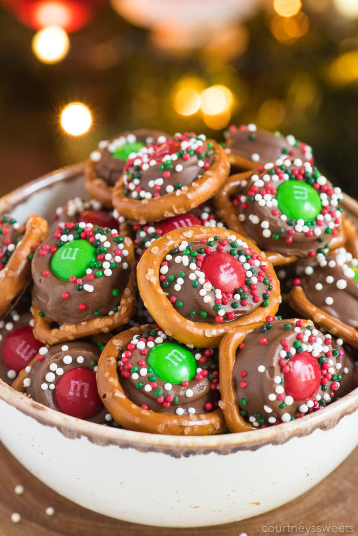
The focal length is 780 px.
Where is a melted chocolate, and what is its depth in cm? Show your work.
Position in the image: (204, 290)
Endpoints: (161, 277), (270, 283)
Span in the image = sqrt((270 - 161)^2 + (283 - 277)^2) = 109 px
Physical span: about 2.9 cm
Distance from the camera = focal length * physical span / span in the image = 780 * 2.9 / 109 = 20.8 cm
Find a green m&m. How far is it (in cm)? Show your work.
Position in the image: (172, 363)
Endpoints: (149, 353), (195, 372)
Span in the image = sqrt((195 - 149)^2 + (372 - 353)^2) = 50 px
Physical span: about 1.3 cm
Distance from the camera = focal length * physical span / span in the image = 780 * 1.3 / 50 = 20.3 cm
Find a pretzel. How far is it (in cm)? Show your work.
Position in the image: (203, 293)
Endpoints: (138, 278), (278, 290)
Span in the image = sqrt((278 - 138)^2 + (290 - 278)^2) = 141 px
Physical span: about 3.7 cm
Distance from the camera = focal length * physical span / span in the image = 780 * 3.7 / 141 = 20.5 cm
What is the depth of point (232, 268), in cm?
20.6
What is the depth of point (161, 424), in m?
0.19
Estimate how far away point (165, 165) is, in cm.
22.6
